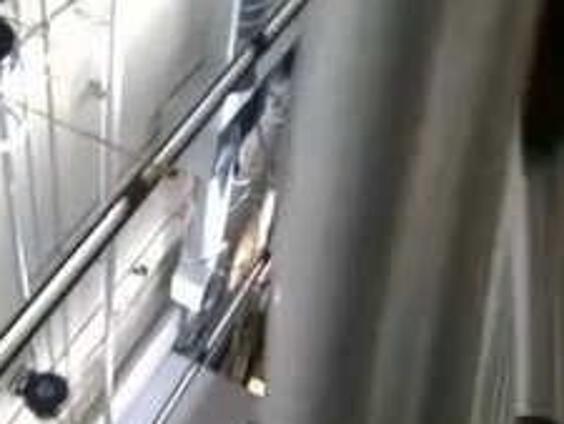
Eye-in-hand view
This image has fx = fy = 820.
Of the point at [464, 229] and the point at [56, 395], the one nearer the lens is the point at [464, 229].
The direct distance between the point at [367, 294] and the point at [464, 229] works out to one centimetre.
Of the point at [402, 109] and the point at [94, 349], the shallower in depth is the point at [402, 109].
From where the picture was taken, the point at [226, 206] is about five hundred six centimetres away.
The point at [402, 109] and the point at [392, 357] sit about two centimetres from each other.
